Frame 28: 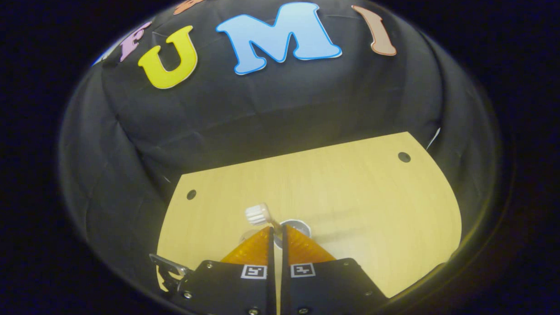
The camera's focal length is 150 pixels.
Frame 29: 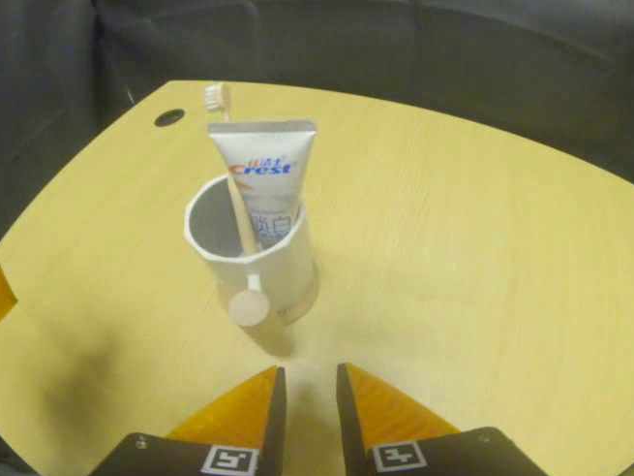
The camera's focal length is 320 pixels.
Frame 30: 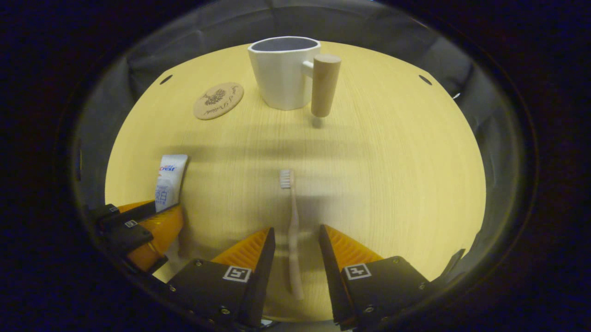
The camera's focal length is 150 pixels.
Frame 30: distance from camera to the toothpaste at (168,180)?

16 centimeters.

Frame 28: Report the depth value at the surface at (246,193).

46 centimeters.

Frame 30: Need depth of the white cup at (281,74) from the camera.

12 centimeters.

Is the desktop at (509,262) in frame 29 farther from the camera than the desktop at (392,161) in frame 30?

Yes.

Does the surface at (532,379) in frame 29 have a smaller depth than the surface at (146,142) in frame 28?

Yes.

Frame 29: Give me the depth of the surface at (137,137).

47 centimeters.

